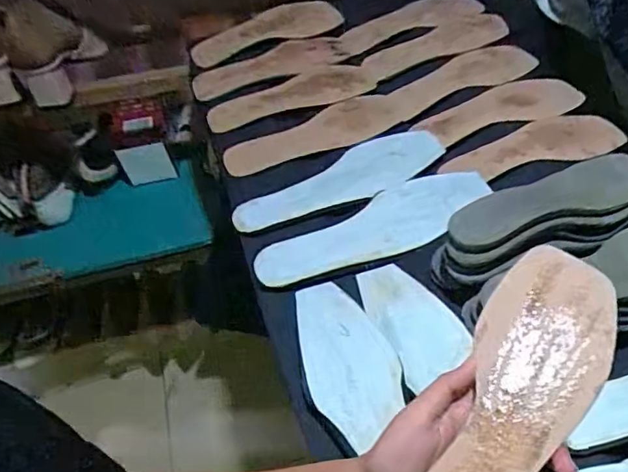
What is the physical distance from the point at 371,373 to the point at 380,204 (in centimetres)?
21.6

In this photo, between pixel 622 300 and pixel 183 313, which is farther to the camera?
pixel 183 313

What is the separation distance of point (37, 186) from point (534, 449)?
1.053 m

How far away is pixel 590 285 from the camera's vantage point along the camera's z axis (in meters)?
0.316

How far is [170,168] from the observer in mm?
1106

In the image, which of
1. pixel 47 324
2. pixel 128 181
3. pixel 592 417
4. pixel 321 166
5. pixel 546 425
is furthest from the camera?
pixel 47 324

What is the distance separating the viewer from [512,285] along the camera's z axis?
0.329 m

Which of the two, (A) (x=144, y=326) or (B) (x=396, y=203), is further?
(A) (x=144, y=326)

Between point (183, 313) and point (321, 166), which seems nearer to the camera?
point (321, 166)

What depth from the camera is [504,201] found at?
498 millimetres

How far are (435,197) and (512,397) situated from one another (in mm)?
340

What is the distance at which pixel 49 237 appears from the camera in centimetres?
111.6

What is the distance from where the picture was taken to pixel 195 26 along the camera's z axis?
92.7 centimetres

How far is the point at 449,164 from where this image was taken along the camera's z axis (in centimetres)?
65.2

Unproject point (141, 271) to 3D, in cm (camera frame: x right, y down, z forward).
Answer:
(-35.3, 7.8, 114.4)

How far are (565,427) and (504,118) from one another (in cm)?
50.5

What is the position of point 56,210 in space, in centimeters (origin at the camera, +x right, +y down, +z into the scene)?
(-49.1, -4.4, 109.7)

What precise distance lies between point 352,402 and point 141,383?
48.56 inches

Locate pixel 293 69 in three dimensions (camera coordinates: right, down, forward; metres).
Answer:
(-0.025, -0.244, 0.804)

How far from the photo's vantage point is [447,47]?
0.794 meters

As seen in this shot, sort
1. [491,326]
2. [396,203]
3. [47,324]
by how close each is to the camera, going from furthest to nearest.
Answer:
1. [47,324]
2. [396,203]
3. [491,326]

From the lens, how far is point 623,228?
494 millimetres

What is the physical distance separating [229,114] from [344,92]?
164 mm
